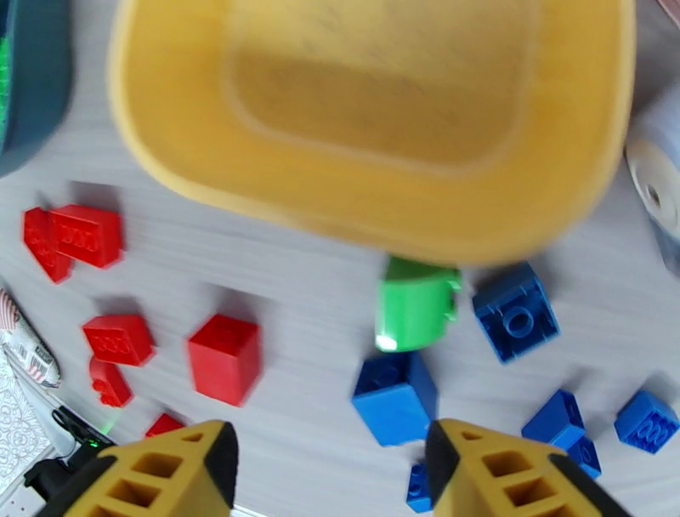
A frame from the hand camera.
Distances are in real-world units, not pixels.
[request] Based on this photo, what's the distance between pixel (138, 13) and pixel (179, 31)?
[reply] 25mm
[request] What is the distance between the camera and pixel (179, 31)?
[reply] The depth is 109mm.
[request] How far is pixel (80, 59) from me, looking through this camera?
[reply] About 161mm.
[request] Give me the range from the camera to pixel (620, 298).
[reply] Approximately 138mm.
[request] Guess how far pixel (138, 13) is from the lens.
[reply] Depth: 86mm.
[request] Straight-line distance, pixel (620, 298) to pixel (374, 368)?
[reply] Roughly 138mm in a straight line.
